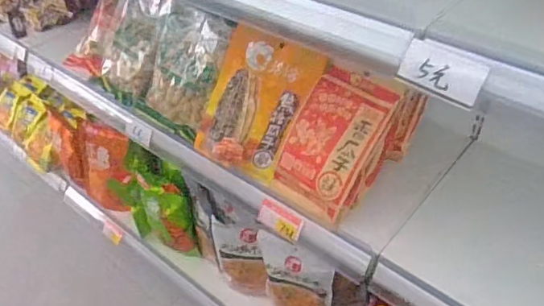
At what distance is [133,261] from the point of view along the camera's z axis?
126.2 cm

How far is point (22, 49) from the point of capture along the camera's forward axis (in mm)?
1112

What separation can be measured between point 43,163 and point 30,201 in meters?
0.212

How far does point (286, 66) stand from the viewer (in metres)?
0.716

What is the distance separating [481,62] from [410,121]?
37.5cm

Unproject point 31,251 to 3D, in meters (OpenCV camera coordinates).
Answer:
(-0.740, 0.304, 1.470)

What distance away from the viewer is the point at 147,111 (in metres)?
0.889

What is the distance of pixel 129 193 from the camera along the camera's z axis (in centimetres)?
109.5

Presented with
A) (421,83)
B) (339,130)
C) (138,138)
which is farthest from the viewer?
(138,138)

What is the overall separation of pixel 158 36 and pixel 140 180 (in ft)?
1.149

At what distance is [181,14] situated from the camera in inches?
31.82

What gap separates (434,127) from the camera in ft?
2.555

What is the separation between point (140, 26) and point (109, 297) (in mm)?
744

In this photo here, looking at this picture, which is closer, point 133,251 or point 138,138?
point 138,138

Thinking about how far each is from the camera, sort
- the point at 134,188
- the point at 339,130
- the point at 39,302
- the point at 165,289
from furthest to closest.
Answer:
the point at 39,302
the point at 165,289
the point at 134,188
the point at 339,130

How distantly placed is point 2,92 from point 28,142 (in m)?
0.294

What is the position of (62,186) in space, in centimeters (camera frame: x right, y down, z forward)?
(-60.5, 9.6, 137.6)

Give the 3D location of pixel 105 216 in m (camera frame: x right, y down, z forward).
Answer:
(-0.445, 0.168, 1.269)

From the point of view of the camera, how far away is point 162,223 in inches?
42.70

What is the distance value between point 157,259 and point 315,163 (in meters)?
0.684

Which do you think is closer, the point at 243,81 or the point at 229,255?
the point at 243,81

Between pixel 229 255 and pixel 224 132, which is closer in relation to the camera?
pixel 224 132

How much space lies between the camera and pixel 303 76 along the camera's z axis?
2.331ft
